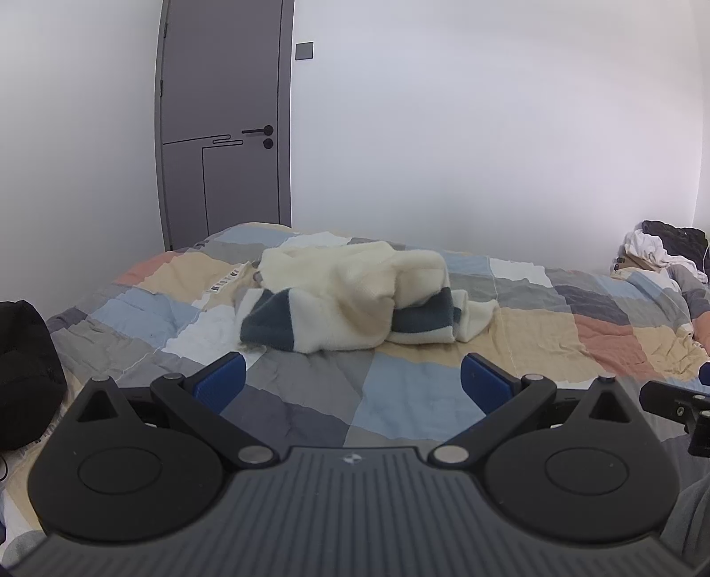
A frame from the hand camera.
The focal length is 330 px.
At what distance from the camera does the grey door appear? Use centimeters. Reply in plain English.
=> The camera is 163 cm from the grey door.
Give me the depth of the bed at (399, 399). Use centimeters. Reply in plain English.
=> 49 cm or so.
